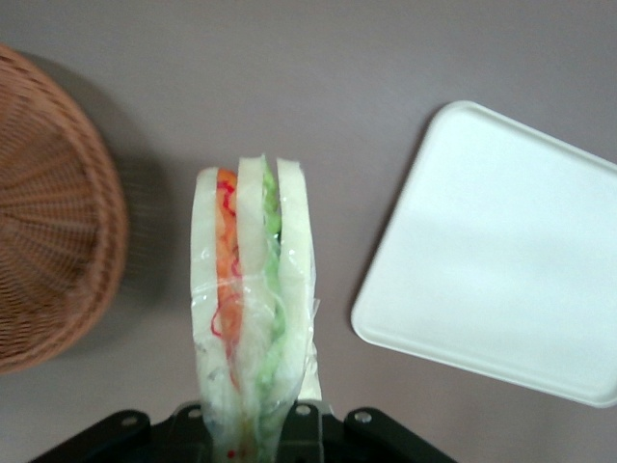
distance between the basket located at <49, 213> and the sandwich located at <254, 308>: 12.5 inches
the basket located at <49, 213> depth from viewpoint: 13.3 inches
the tray located at <502, 251> depth (from camera): 16.1 inches
the surface at <162, 242> or the sandwich located at <254, 308> farther away: The surface at <162, 242>
